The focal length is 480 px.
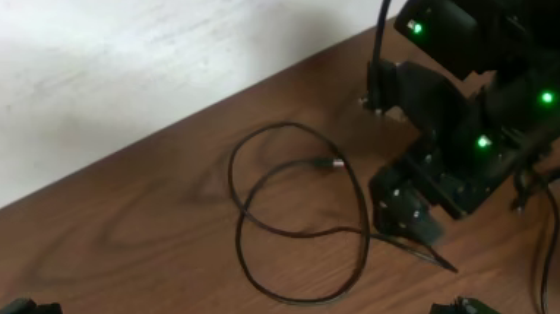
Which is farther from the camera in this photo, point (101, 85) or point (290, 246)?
point (290, 246)

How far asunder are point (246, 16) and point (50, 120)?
0.792ft

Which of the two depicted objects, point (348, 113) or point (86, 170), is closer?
point (86, 170)

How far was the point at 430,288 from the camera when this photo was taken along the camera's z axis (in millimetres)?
508

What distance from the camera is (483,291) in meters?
0.508

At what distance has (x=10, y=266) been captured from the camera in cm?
50.5

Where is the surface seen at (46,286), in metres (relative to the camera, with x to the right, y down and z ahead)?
(-0.254, 0.141, 0.495)

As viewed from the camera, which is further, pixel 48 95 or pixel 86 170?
pixel 86 170

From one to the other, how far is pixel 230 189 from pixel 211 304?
0.444 feet

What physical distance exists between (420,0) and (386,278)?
1.035 feet

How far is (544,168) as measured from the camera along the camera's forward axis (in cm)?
58.4

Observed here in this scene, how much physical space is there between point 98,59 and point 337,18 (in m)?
0.320

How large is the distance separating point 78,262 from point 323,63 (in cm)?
40.4

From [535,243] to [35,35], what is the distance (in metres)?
0.550

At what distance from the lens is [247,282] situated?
19.90 inches

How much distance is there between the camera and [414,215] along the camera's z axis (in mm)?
366

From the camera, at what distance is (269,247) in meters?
0.526

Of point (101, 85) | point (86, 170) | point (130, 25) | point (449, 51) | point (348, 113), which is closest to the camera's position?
point (449, 51)

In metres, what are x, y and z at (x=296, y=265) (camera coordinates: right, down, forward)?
(0.016, 0.117, 0.517)

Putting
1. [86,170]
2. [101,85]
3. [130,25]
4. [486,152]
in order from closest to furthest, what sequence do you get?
[486,152]
[130,25]
[101,85]
[86,170]

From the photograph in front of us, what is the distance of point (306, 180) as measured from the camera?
56.9 cm

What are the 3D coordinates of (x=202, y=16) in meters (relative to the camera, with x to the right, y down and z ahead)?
(-0.083, -0.148, 0.497)

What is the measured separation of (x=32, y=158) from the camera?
0.509m
